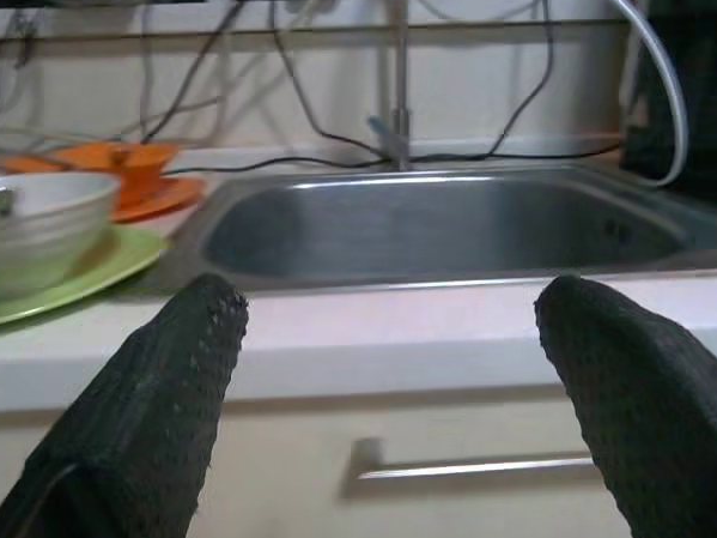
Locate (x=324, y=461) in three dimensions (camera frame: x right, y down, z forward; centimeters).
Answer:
(-2.3, 12.9, 32.3)

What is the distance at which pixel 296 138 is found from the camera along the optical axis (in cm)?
76.0

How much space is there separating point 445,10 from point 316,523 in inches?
25.69

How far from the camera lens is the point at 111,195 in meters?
0.334

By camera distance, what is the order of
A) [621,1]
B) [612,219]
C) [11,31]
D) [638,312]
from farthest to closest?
[11,31] → [612,219] → [621,1] → [638,312]

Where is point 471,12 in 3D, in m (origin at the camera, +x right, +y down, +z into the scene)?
(0.158, -0.359, 0.676)

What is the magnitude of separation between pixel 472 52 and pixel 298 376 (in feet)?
2.044

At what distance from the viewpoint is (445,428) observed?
1.028 ft

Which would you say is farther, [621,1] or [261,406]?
[621,1]

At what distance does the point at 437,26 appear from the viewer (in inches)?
27.51

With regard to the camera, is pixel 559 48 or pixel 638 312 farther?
pixel 559 48

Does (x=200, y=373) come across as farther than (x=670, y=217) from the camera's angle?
No

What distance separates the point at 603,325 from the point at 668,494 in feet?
0.085

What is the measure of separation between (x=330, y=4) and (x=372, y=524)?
24.85 inches

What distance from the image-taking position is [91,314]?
0.311m

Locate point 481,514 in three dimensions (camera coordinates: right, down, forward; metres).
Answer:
(0.090, 0.180, 0.353)

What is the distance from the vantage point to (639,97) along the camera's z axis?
2.034 ft

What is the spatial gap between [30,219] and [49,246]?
0.087 feet

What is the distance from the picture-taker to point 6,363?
27.0cm

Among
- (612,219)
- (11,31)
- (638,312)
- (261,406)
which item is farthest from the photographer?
(11,31)

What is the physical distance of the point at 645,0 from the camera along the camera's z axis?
60.2cm

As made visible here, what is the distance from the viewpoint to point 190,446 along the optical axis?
0.245ft

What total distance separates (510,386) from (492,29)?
1.975 feet
